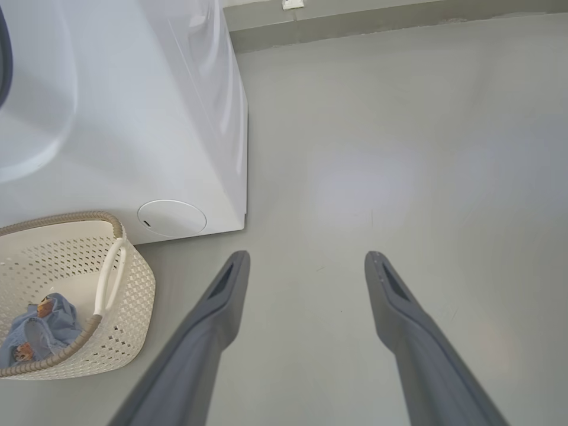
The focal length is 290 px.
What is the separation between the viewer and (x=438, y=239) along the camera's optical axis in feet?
1.540

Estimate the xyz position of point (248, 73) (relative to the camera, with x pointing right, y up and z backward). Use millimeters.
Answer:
(-108, 426, -886)

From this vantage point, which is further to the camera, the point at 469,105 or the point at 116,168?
the point at 469,105

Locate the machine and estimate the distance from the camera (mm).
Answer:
(155, 118), 327 mm

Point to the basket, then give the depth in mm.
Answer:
(131, 283), 407 mm

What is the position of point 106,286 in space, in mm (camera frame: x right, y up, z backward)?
(-207, -85, -345)

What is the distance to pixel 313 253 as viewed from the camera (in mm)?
491

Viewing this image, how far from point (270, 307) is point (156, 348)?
0.586 feet

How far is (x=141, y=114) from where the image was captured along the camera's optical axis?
321 mm

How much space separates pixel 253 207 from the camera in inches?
22.37

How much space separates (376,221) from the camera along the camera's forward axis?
509 millimetres

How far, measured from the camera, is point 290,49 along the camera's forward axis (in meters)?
0.942

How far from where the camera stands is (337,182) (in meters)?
0.574

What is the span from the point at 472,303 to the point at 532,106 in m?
0.511

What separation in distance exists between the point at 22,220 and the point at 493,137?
0.867 metres

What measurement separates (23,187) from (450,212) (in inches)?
25.64

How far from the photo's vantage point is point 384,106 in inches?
27.39

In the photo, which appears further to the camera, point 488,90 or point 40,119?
point 488,90

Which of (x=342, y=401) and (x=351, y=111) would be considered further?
(x=351, y=111)
